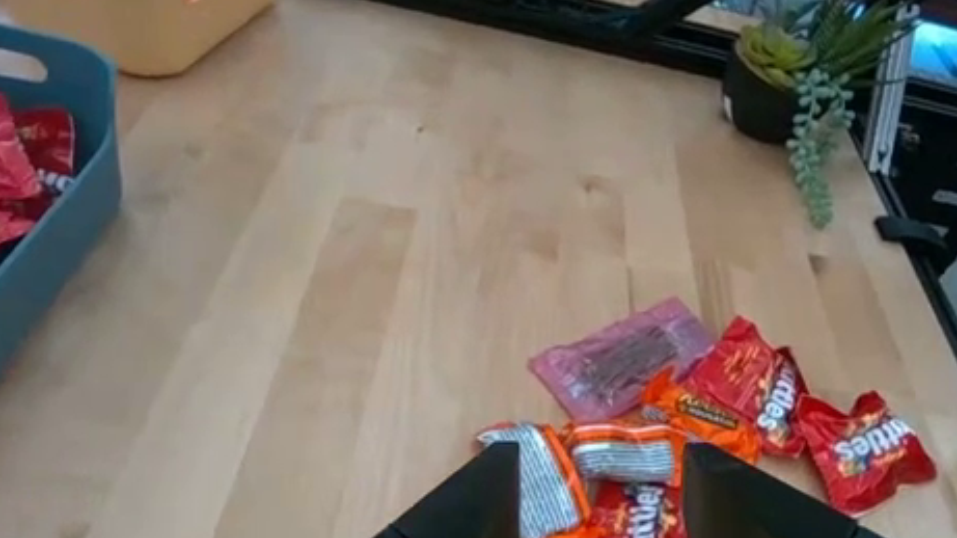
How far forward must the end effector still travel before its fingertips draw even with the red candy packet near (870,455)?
225 mm.
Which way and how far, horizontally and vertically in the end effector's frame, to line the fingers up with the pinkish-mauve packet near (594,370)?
Right 13 mm, then down 81 mm.
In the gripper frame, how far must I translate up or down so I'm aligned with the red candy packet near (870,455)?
Down 117 mm.
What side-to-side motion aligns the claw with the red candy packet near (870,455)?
Right 161 mm.
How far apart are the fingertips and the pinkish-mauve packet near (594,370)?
268 mm.
